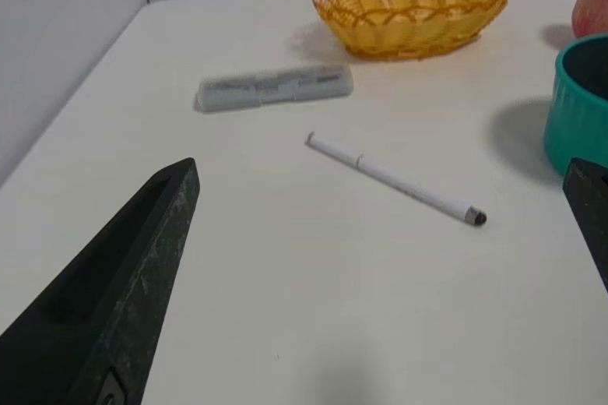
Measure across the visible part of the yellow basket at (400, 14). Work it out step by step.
Actual size ≈ 16.5 cm
Opposite edges: (323, 20), (507, 2)
Apparent size = √((507 - 323)² + (20 - 2)²) = 185 px
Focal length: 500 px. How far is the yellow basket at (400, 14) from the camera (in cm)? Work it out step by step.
Depth = focal length · actual size / apparent size = 500 · 16.5 / 185 = 44.6 cm
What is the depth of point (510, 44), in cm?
47.7
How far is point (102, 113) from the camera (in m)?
0.42
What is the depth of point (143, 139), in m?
0.39
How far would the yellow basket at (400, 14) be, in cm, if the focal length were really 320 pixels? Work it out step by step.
Depth = focal length · actual size / apparent size = 320 · 16.5 / 185 = 28.5 cm
